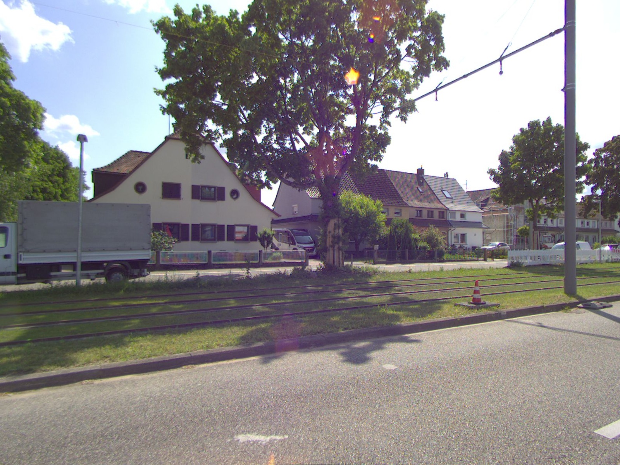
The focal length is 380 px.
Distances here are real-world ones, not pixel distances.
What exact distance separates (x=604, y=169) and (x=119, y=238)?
4205cm

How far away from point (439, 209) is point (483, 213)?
1261cm

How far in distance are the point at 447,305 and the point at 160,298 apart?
699 cm

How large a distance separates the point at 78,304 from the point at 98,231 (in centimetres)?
448

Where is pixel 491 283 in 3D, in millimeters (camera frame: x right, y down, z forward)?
(6578, 1751, 13574)

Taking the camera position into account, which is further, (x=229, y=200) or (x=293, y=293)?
(x=229, y=200)

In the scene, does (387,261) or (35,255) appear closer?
(35,255)

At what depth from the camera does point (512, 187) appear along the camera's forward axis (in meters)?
25.4

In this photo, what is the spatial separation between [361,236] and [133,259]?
77.6 feet

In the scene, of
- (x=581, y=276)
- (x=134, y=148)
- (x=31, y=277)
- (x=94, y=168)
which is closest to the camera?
(x=31, y=277)

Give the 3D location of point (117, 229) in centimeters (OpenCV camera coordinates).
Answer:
(-660, -11, 1333)

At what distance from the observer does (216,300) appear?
32.9 ft

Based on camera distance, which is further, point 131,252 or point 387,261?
point 387,261

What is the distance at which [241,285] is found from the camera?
12.8 metres

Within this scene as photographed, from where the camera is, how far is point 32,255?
12.2 meters

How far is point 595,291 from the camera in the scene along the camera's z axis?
10590 millimetres

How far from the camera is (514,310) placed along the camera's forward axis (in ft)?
27.2

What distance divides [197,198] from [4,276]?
16.9 metres

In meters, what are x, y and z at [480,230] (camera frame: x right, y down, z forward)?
(25.21, -0.30, 55.61)

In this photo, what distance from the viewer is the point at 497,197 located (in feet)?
90.0

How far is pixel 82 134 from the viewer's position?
12.0 meters

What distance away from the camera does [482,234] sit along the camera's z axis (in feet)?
182

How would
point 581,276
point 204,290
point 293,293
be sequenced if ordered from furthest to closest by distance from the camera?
point 581,276
point 204,290
point 293,293
